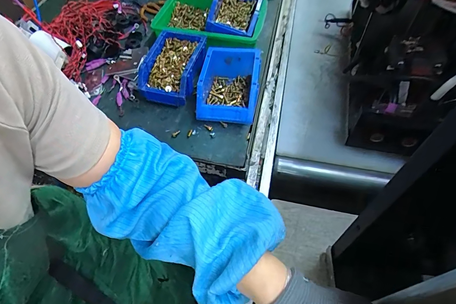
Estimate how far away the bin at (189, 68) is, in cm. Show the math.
Edges: (180, 33), (158, 103)
True span ~ 15.9 cm
Apparent span = sqrt((180 - 158)**2 + (103 - 33)**2) = 73 px
Focal length ~ 270 px
Depth = focal length * true span / apparent span = 270 * 15.9 / 73 = 58.8 cm
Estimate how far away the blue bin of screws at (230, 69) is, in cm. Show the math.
Edges: (228, 48), (228, 122)
True span ~ 15.0 cm
Apparent span = 122 - 48 = 74 px
Depth = focal length * true span / apparent span = 270 * 15.0 / 74 = 54.7 cm
